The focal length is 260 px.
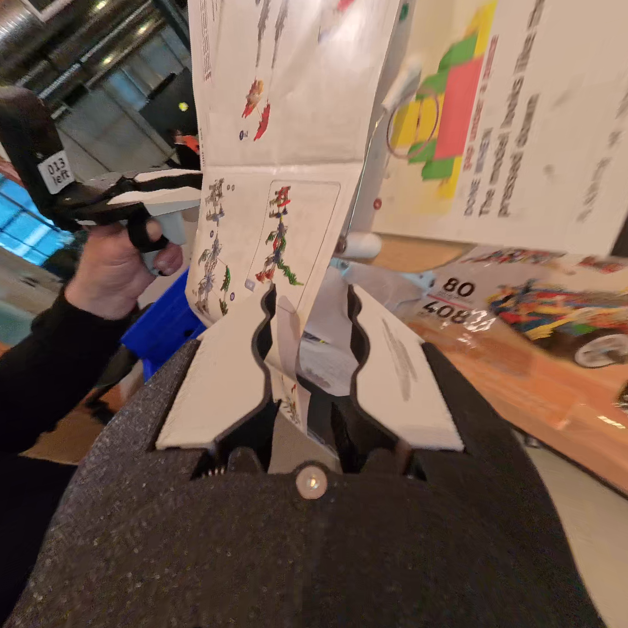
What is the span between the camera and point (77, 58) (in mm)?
4272

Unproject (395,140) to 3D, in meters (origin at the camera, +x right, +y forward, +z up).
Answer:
(0.043, 0.141, 0.093)

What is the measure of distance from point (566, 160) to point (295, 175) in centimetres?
13.9

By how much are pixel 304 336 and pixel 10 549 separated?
0.356 metres

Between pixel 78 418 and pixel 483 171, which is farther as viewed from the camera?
pixel 78 418

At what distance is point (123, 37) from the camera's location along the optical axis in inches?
178.27

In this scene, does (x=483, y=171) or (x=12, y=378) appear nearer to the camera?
(x=483, y=171)

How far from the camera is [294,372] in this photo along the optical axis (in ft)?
0.596

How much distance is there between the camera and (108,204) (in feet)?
0.836

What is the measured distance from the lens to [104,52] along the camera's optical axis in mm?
4541

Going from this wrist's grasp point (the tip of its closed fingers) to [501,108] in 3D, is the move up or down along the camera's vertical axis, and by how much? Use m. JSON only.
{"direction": "up", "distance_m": 0.066}

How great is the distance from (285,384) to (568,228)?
7.02 inches

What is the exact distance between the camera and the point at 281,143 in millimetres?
188

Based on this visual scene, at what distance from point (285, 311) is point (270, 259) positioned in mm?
43

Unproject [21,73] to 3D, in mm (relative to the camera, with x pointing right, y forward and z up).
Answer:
(-4283, 3853, 3513)

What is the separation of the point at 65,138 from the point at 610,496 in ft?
25.231

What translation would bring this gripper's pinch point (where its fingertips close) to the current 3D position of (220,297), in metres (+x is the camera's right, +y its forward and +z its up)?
(-0.085, 0.086, 0.000)

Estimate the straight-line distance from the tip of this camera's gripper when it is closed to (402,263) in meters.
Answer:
0.053

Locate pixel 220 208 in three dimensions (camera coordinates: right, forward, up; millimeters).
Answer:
(-86, 243, 97)

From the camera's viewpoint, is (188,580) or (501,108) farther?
(501,108)

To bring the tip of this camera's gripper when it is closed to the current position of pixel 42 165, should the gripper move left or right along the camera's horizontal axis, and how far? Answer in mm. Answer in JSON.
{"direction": "left", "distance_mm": 253}

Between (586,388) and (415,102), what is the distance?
0.220 m

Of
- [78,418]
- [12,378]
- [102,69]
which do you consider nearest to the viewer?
[12,378]

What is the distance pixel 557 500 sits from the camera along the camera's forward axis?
17.7 cm

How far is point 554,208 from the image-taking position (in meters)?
0.096

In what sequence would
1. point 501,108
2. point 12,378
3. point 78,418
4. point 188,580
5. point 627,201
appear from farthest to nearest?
point 78,418 → point 12,378 → point 501,108 → point 627,201 → point 188,580

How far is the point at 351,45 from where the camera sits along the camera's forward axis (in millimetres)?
146
